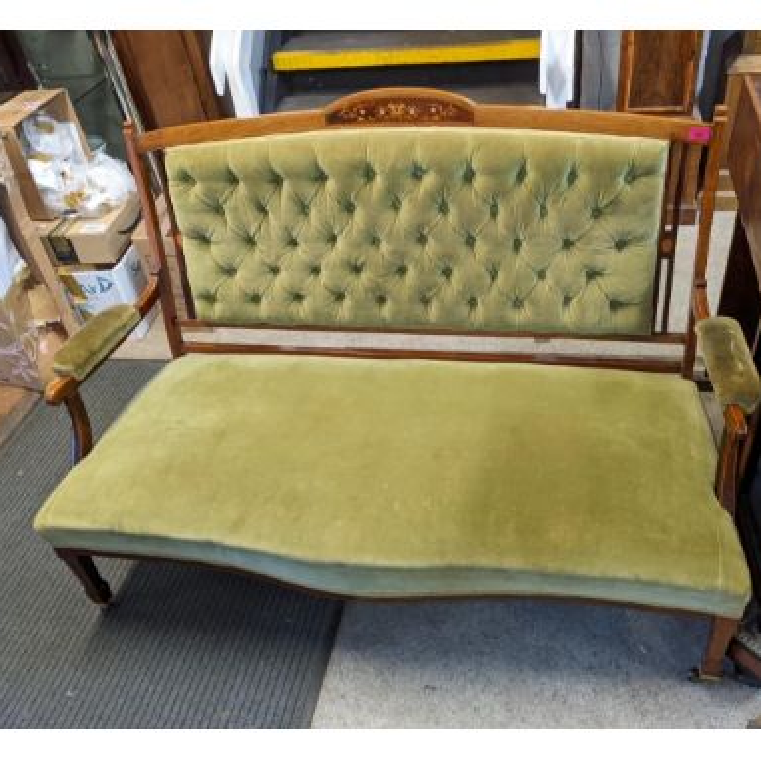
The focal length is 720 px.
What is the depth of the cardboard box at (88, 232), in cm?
226.6
